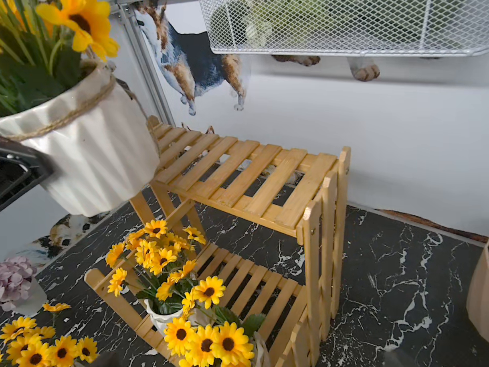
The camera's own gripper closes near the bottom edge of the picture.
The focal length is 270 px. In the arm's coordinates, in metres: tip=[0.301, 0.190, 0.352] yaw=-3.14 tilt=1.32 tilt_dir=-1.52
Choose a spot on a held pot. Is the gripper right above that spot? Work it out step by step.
Held pot: pixel (91, 147)
Going straight down, the gripper lands: below the picture
Offset right in the picture: about -0.110 m
Offset up in the picture: about 0.128 m
Picture right, in the arm's axes = (cos(yaw), sin(yaw)) = (cos(-3.14), sin(-3.14)) = (-1.000, -0.002)
Picture up, in the arm's axes = (-sin(yaw), cos(yaw)) = (0.002, -1.000)
Move = offset right * picture right + offset up * picture up = -0.110 * (-1.000, -0.002) + 0.128 * (0.002, -1.000) = (0.110, -0.128) m
Goal = tip + move = (0.301, 0.190) + (0.110, -0.128) = (0.411, 0.062) m
Distance to move = sqrt(0.110^2 + (-0.128)^2) = 0.169 m
Lined up (within 0.02 m)? 0.169 >= 0.02, so no
